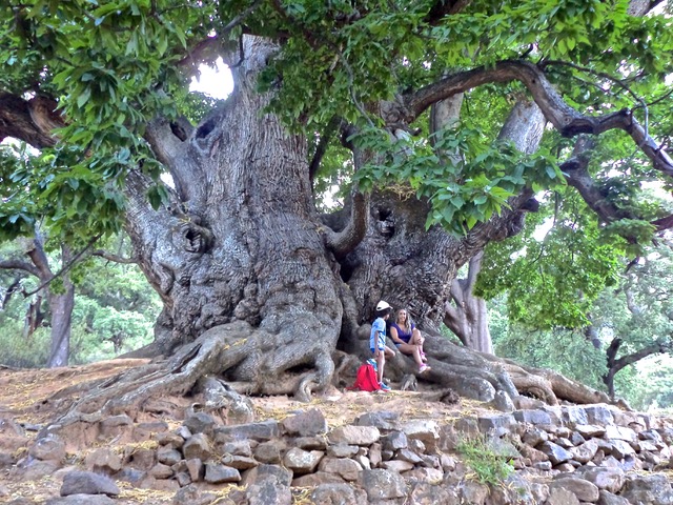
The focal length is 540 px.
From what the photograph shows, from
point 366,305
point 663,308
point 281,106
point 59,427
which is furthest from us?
point 663,308

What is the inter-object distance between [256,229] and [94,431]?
3441 millimetres

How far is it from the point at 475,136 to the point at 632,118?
192 cm

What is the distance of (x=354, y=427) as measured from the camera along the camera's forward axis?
12.1 ft

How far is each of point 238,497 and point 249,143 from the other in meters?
5.46

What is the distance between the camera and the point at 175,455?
11.1 ft

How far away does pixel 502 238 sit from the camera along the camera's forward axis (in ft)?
25.4

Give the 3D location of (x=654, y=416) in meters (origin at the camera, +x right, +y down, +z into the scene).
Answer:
(3.34, 1.72, 5.69)

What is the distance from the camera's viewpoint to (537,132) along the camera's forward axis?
805cm

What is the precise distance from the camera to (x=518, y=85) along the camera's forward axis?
285 inches

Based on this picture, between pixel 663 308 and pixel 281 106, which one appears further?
pixel 663 308

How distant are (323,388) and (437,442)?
162cm

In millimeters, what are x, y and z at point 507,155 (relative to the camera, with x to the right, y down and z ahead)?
(1384, -788, 4383)

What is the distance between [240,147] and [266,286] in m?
2.37

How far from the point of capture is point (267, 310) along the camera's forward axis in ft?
20.0

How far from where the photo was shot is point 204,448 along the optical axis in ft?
11.1

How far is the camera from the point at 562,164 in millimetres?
7191

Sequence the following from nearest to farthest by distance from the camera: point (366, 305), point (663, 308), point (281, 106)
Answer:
point (281, 106), point (366, 305), point (663, 308)

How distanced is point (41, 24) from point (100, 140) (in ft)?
3.32

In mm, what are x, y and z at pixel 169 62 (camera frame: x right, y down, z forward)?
(-1688, -1923, 5480)

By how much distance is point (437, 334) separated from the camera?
7.13 metres

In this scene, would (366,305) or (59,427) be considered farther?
(366,305)

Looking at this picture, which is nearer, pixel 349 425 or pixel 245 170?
pixel 349 425
